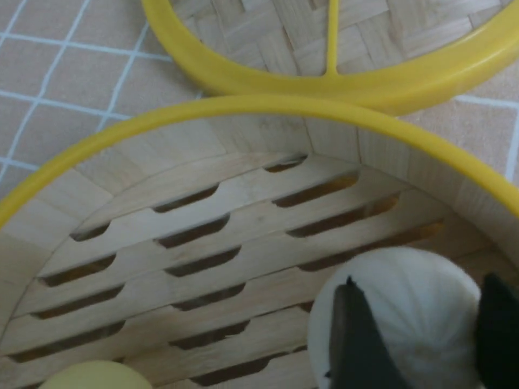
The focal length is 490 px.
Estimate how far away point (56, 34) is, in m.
0.300
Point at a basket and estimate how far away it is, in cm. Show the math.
Position in the image: (387, 55)
Endpoints: (173, 57), (517, 57)
Size in the image = 517 − 173 = 344 px
Actual size ≈ 15.3 cm
Distance = focal length × actual size / size in the image = 490 × 15.3 / 344 = 21.8 cm
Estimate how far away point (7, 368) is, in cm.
19.8
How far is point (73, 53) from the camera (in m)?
0.290
